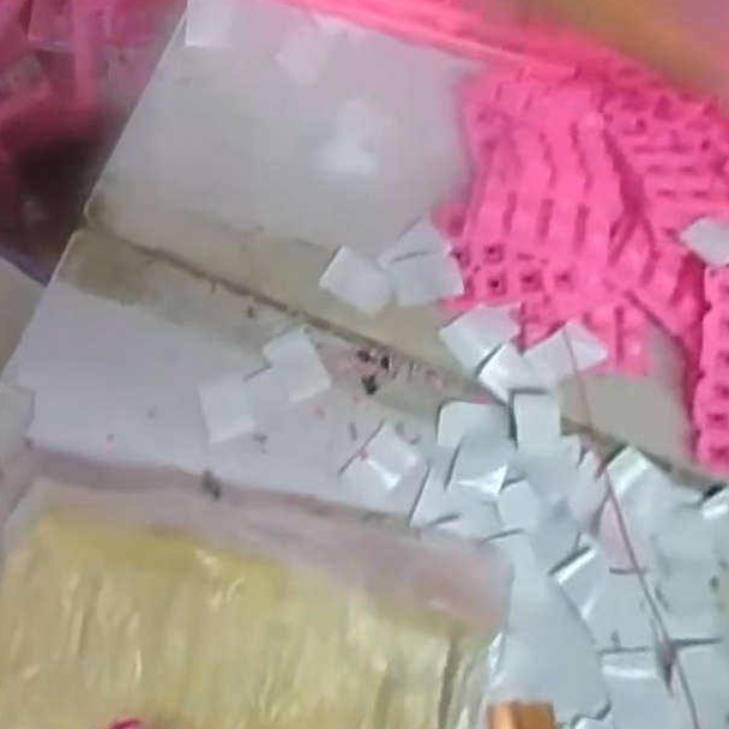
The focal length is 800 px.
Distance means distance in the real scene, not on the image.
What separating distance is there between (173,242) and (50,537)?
0.13m

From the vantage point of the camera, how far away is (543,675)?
1.172 ft

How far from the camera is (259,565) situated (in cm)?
31.6

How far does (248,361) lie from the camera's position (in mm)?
358

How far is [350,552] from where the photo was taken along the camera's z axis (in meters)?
0.33

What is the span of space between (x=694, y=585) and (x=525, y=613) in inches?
2.70

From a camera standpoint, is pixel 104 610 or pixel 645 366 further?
pixel 645 366

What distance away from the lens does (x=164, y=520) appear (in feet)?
1.04

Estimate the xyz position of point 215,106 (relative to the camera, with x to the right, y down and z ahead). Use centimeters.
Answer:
(-7.2, -12.4, 36.4)

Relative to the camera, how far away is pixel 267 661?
32.0 cm

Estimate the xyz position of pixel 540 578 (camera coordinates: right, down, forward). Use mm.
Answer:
(68, 82, 361)

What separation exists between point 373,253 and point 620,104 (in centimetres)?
12.9

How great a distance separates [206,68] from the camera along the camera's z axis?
36.3 centimetres

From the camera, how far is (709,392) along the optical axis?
0.35 m

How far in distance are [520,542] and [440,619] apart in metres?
0.06

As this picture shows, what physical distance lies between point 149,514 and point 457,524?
128mm

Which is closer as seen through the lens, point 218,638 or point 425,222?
point 218,638

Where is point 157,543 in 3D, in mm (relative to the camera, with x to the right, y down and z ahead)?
(-80, 65, 315)

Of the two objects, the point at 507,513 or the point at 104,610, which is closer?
the point at 104,610

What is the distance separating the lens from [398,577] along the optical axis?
325 millimetres

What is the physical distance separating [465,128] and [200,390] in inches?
6.73
